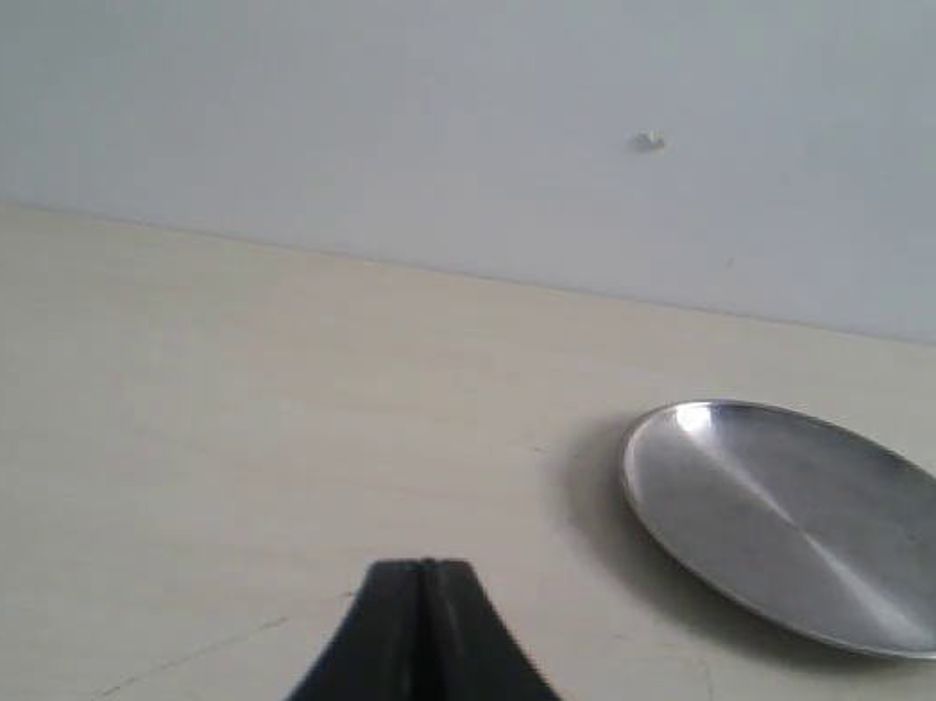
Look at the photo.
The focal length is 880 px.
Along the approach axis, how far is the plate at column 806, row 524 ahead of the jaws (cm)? 32.3
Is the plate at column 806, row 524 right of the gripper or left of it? right
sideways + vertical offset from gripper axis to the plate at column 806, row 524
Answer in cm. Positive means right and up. 20.9, -16.5
